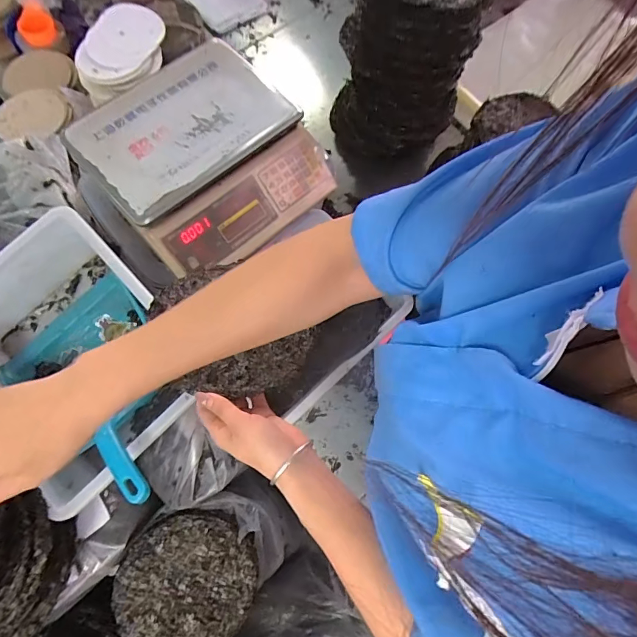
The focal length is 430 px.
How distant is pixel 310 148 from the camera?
74.3 centimetres

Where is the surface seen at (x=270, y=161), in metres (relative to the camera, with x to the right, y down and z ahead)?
(-0.079, -0.260, 0.712)

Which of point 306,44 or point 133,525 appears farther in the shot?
point 306,44

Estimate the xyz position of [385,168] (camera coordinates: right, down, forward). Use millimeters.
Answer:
(160, -357, 1022)

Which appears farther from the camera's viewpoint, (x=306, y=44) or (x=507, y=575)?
(x=306, y=44)

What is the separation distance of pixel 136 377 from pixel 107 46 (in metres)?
0.895

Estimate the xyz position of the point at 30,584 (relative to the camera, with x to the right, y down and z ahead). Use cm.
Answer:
(-34.5, 31.8, 51.5)

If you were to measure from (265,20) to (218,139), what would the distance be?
646 millimetres

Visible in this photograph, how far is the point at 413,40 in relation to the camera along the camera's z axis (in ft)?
2.436

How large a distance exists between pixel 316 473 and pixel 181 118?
0.576m

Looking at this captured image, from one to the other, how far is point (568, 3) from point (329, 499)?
162.3cm

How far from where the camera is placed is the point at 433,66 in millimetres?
790

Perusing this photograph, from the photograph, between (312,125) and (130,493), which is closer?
(130,493)

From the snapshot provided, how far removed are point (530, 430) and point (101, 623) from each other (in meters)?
0.723

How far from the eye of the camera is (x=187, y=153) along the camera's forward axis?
66.7cm

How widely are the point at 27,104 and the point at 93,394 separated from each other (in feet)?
2.854

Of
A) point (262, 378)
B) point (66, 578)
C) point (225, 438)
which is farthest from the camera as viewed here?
point (66, 578)

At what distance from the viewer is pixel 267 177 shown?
71.6 cm

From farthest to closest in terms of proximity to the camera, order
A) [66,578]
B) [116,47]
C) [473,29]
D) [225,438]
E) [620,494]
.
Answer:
[116,47] → [473,29] → [66,578] → [225,438] → [620,494]

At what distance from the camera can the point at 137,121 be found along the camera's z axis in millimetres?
684

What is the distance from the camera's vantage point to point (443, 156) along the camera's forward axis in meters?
1.059

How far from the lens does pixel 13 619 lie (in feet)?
1.702

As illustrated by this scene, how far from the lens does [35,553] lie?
0.516m
